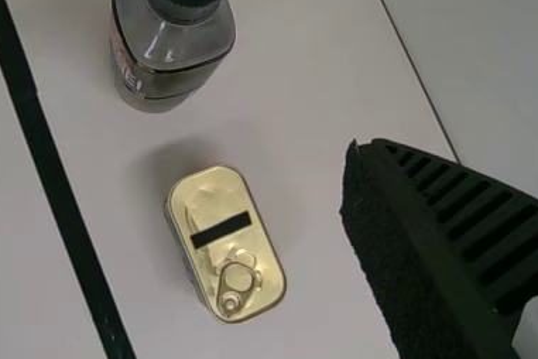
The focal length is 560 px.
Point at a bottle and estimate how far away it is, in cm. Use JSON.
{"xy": [172, 21], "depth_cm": 28.5}
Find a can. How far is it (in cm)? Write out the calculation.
Location: (236, 270)
Edges: (194, 174), (254, 315)
Size in pixels = √((254 - 194)² + (315 - 174)²) = 153 px
Real size ≈ 9.8 cm
Distance from the camera = focal length × real size / size in pixels = 560 × 9.8 / 153 = 35.9 cm
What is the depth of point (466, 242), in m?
0.08
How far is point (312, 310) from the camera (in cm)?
41.2
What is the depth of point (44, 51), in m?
0.42
